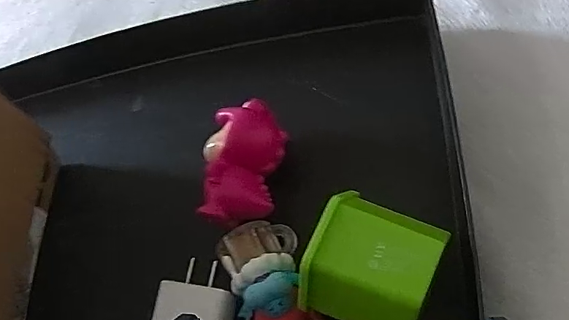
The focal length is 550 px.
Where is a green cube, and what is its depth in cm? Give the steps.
Pixel: (371, 271)
Edge pixels: (307, 243), (429, 290)
Span in the image = sqrt((429 - 307)**2 + (290 - 243)**2) = 131 px
Real span ~ 4.9 cm
Depth = focal length * real span / span in the image = 550 * 4.9 / 131 = 20.6 cm
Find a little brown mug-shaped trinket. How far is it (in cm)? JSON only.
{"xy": [250, 242], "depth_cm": 24.4}
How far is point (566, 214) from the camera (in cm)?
23.6
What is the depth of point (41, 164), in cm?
28.4
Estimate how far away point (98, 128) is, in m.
0.323
